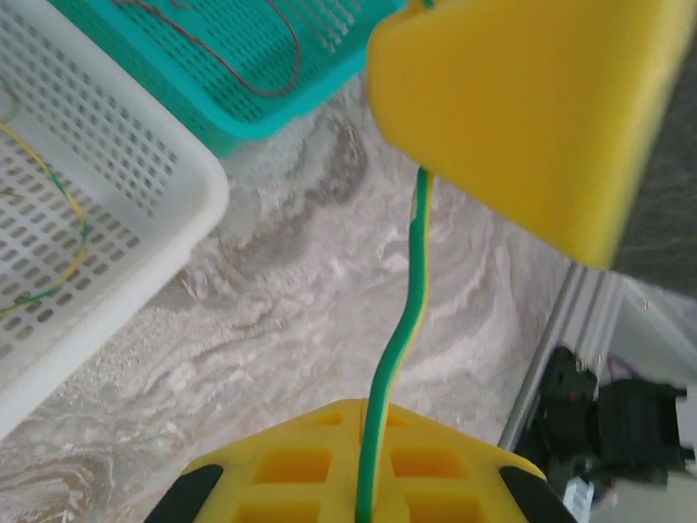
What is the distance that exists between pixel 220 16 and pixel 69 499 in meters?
0.45

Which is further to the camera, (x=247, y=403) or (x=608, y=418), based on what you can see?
(x=608, y=418)

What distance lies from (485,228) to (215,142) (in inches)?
13.34

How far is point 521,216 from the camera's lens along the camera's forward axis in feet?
0.17

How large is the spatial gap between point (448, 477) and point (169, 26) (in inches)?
18.89

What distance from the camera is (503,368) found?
1.560ft

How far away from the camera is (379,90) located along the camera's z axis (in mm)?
60

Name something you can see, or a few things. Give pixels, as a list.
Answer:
- teal basket (252, 121)
- red cable (269, 94)
- green-and-yellow cable (417, 283)

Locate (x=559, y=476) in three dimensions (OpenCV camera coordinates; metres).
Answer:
(0.214, 0.223, 0.441)

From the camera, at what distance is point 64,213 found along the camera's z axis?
32.3 centimetres

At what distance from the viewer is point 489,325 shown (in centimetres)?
48.6

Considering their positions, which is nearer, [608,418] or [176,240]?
[176,240]

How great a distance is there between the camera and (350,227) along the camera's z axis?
44.3cm

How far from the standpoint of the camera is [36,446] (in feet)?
0.91

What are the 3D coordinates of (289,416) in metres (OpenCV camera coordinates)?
(-0.054, 0.129, 0.357)

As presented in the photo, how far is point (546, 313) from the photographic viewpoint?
53.5 cm

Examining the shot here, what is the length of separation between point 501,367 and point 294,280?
253 mm
